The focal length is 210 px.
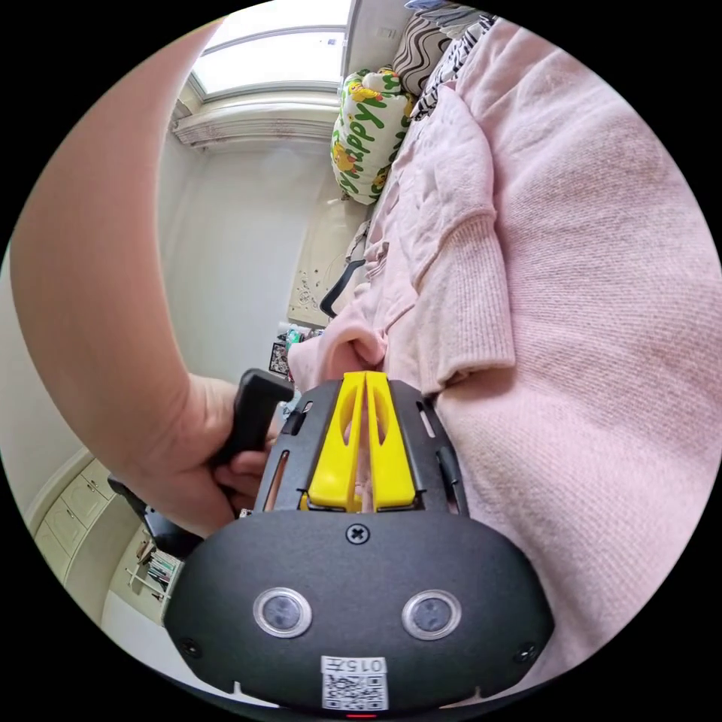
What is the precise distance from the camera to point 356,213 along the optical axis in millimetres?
1918

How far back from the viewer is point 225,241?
198.7 centimetres

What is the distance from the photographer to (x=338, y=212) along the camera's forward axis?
194.7 centimetres

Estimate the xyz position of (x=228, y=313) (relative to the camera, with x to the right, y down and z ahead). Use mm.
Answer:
(-1745, -699, 2314)

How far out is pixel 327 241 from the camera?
80.95 inches

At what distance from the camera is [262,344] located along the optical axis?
2.486 meters

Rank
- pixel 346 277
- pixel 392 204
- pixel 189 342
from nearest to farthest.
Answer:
pixel 392 204, pixel 346 277, pixel 189 342

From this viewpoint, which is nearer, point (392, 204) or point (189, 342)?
point (392, 204)

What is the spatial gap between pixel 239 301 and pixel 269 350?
736 millimetres

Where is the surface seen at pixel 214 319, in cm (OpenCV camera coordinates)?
(-196.2, -64.7, 230.5)

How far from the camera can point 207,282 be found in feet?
6.972

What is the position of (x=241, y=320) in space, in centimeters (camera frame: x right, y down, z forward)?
(-156.5, -60.7, 236.3)

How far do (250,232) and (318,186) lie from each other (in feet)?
3.169

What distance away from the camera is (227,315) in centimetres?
231.6

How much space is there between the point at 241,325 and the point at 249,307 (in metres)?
0.258

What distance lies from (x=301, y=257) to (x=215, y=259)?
1.173 m

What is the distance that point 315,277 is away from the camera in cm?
218.3

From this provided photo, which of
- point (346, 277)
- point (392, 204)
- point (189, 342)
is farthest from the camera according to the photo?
point (189, 342)

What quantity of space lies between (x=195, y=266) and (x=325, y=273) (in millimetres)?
1806

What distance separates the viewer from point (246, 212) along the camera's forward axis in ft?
6.213

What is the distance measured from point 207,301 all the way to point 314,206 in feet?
5.867

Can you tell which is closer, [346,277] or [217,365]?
[346,277]
